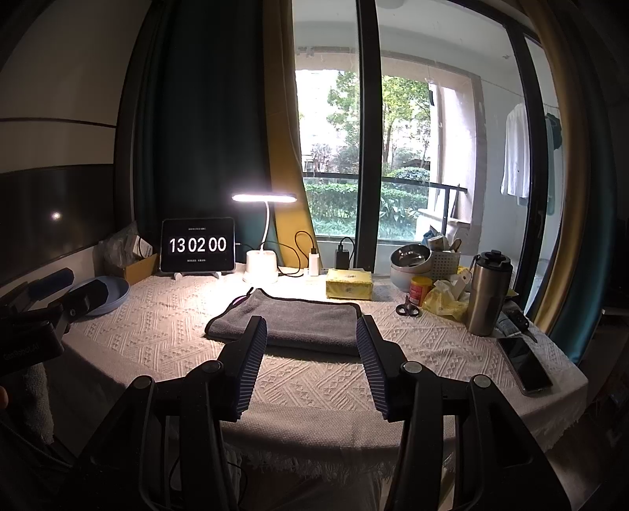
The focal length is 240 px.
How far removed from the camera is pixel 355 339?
404 mm

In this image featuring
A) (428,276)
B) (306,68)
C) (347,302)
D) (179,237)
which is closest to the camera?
(347,302)

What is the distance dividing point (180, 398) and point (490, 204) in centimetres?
273.6

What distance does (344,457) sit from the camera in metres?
0.208

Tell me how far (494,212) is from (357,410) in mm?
2581

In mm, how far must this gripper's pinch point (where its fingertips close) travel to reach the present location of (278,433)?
210

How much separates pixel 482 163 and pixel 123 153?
9.028ft

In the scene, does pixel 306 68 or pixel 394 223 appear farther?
pixel 394 223

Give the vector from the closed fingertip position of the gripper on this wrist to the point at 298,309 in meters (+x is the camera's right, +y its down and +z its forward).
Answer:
(-0.031, 0.083, 0.405)

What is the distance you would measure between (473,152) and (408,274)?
2.198 meters

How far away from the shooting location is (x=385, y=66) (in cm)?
178.5

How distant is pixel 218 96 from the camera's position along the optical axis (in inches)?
24.16

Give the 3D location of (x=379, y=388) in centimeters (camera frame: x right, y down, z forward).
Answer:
(2.5, 4.7, 7.5)

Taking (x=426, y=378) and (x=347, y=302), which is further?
(x=347, y=302)

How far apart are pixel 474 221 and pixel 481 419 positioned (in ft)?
8.574

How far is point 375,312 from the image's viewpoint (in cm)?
54.5

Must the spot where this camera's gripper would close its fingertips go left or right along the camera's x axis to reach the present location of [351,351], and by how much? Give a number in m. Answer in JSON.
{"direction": "right", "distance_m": 0.067}

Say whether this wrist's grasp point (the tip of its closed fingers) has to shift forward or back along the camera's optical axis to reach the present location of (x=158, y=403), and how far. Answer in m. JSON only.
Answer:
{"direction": "back", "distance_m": 0.071}

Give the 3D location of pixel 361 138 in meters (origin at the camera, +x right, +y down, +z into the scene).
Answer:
(0.174, -0.406, 0.754)

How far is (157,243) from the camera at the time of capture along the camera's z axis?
29.38 inches

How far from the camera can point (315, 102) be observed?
123.7cm

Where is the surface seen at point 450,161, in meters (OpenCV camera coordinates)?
(1.617, -1.106, 2.319)

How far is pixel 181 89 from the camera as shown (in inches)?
23.33

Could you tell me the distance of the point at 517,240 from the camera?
6.244 feet

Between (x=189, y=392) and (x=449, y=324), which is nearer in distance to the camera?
(x=189, y=392)

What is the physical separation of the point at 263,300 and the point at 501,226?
2.577m

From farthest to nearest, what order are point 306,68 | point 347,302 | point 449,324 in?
point 306,68, point 347,302, point 449,324
